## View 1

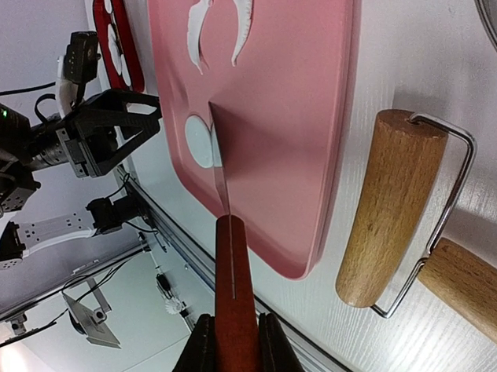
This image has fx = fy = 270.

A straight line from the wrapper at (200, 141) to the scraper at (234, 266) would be 6.7 inches long.
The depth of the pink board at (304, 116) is 5.8 inches.
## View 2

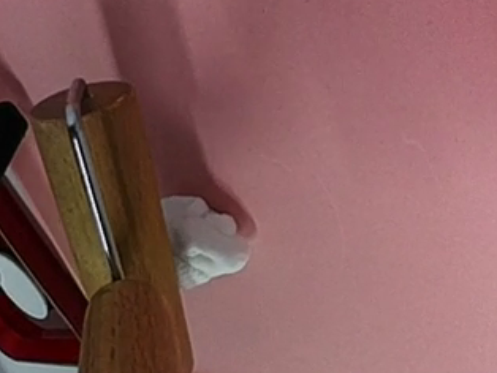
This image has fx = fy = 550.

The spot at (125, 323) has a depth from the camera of 4.9 inches.
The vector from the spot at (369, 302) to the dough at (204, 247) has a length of 2.3 inches.
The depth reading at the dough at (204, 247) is 7.0 inches.
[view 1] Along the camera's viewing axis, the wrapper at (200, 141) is 10.0 inches out.
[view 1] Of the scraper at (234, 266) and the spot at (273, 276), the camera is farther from the spot at (273, 276).
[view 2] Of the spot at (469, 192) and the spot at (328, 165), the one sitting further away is the spot at (328, 165).
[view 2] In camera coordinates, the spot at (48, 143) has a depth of 5.3 inches.
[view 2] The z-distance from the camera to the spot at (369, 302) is 7.1 inches.
